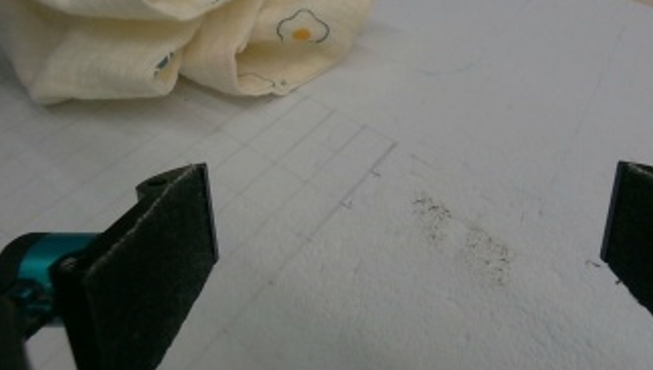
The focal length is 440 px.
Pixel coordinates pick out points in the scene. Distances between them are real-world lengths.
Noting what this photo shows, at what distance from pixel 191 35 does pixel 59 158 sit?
0.275 ft

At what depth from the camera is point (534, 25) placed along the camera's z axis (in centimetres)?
29.7

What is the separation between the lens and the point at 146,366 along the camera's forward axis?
7.1cm

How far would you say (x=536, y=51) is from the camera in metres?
0.28

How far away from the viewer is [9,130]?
0.23m

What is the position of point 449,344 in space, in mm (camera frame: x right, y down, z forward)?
(45, 57, 157)

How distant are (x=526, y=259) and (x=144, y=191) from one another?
0.15 metres

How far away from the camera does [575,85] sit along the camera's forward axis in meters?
0.25

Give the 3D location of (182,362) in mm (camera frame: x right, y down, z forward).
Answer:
(-48, 60, 154)

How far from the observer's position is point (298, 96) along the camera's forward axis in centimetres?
24.4

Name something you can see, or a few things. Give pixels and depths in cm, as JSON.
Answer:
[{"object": "cloth", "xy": [136, 35], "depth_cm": 21.3}]

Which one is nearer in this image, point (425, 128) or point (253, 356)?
point (253, 356)

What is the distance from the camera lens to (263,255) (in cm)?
18.1

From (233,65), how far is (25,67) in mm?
107

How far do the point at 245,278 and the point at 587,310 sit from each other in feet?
0.44

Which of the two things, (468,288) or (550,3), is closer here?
(468,288)

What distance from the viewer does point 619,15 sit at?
310 millimetres

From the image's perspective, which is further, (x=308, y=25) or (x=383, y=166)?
(x=308, y=25)
